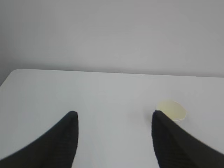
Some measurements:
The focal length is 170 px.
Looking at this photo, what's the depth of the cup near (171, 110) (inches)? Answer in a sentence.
The cup near (171, 110) lies at roughly 19 in from the camera.
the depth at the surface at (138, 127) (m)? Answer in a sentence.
The surface at (138, 127) lies at roughly 0.50 m from the camera.
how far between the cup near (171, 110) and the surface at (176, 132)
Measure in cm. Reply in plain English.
Straight-line distance, the cup near (171, 110) to the surface at (176, 132): 41 cm.
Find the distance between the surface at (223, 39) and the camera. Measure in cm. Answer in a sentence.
The surface at (223, 39) has a depth from the camera of 62 cm.
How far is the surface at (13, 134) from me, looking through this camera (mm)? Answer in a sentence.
In camera coordinates, the surface at (13, 134) has a depth of 461 mm.
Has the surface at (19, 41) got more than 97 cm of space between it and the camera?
No.
